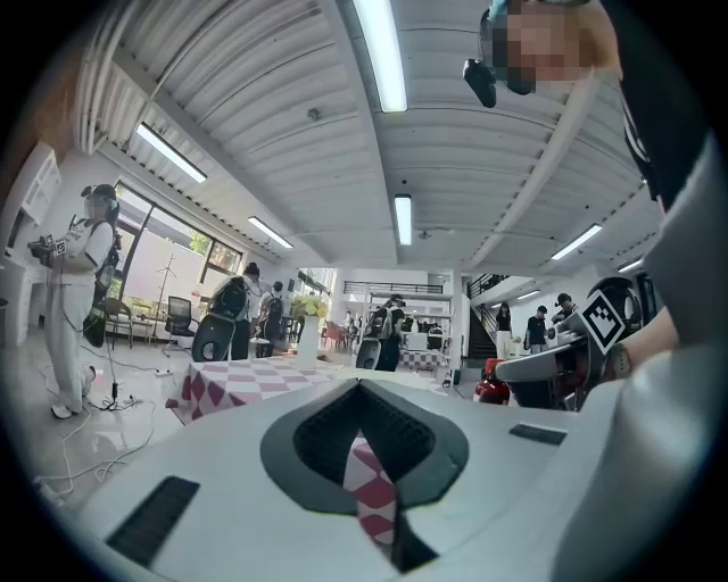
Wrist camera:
Q: Which is farther out, the spot at pixel (363,218) or the spot at pixel (363,135)? Reply in plain English.
A: Between the spot at pixel (363,218) and the spot at pixel (363,135), the one lying at greater depth is the spot at pixel (363,218).
Q: How far is it from the spot at pixel (422,259) over to the spot at pixel (340,368) in meters? Reply in plain English.
A: The real-world distance between the spot at pixel (422,259) and the spot at pixel (340,368) is approximately 4.36 m.
Q: What depth would a depth sensor at the camera report for the spot at pixel (422,259) in meters? Reply in plain English.
A: From where the picture was taken, the spot at pixel (422,259) is about 4.42 m away.
Q: What distance is there between the spot at pixel (245,227) and the spot at pixel (363,218) in meters? Reply in plain English.
A: The distance of the spot at pixel (245,227) from the spot at pixel (363,218) is about 2.98 m.
Q: How far back from the lens is the spot at pixel (402,355) in meters? Reply in plain English.
A: The z-distance from the camera to the spot at pixel (402,355) is 2.19 m.
Q: I want to know how far the spot at pixel (340,368) is from the camera. Give it in meters. Reply in plain English.
A: The spot at pixel (340,368) has a depth from the camera of 0.50 m.
